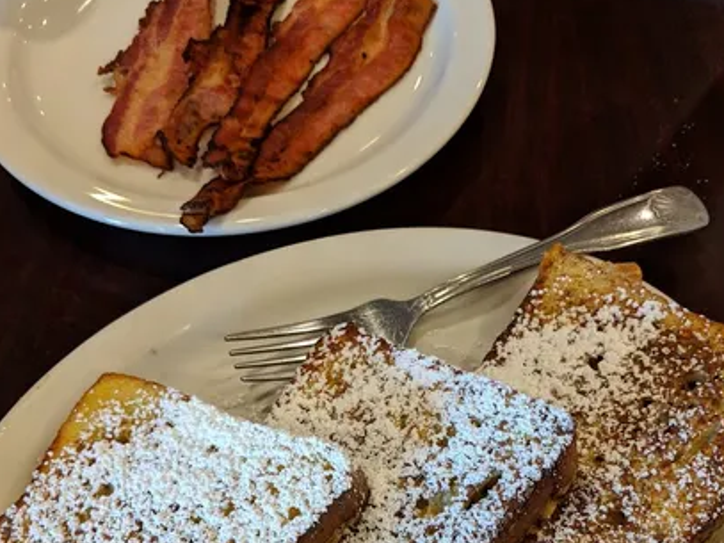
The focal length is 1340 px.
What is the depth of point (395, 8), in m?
0.580
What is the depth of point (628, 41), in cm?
58.8
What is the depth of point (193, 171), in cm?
53.9
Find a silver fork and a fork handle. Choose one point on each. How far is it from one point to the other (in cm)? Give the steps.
Silver fork: pixel (406, 312), depth ≈ 48.1 cm
Fork handle: pixel (587, 237), depth ≈ 49.1 cm
Offset across the image ≈ 7.3 cm
Depth offset = 49.1 − 48.1 = 1.0 cm
Distance = √(offset across the image² + depth offset²) = √(7.3² + 1.0²) = 7.4 cm
